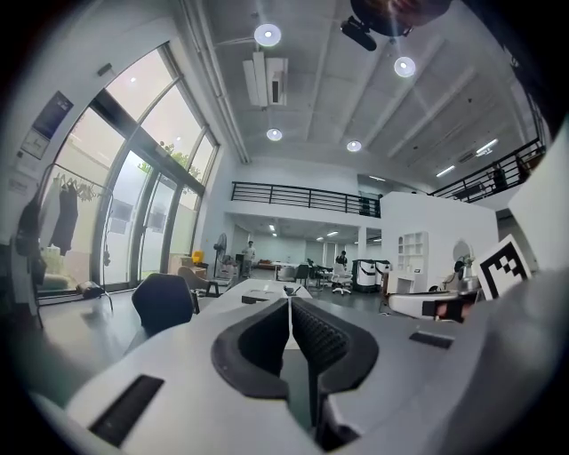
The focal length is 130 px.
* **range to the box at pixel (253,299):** 80 cm
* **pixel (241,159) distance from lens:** 528 cm
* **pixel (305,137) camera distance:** 510 cm
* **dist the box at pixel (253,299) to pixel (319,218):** 444 cm
